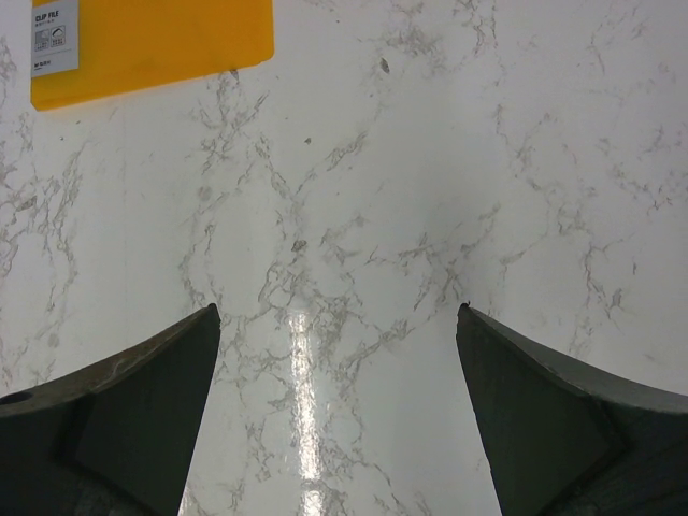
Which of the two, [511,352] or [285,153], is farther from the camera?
[285,153]

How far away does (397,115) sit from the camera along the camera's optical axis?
309 mm

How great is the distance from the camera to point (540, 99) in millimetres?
284

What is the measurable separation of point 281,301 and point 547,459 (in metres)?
0.249

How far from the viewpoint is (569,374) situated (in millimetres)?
86

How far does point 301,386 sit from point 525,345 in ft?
0.742

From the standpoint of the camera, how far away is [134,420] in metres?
0.089

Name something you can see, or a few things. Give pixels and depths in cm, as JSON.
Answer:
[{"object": "table", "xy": [430, 161], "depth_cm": 29.9}]

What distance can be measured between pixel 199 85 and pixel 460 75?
0.216m

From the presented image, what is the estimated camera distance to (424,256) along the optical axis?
0.962 ft

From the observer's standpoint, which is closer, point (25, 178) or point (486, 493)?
point (486, 493)

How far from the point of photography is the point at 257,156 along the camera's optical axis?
33.6 centimetres

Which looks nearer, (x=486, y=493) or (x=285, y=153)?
(x=486, y=493)

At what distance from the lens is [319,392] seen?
30.2 cm

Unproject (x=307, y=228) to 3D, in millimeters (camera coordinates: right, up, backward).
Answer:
(-26, 23, -318)

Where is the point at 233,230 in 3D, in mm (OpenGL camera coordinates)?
(-86, 23, -334)

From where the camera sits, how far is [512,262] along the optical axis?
0.278 m

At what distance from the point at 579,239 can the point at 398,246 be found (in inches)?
4.62
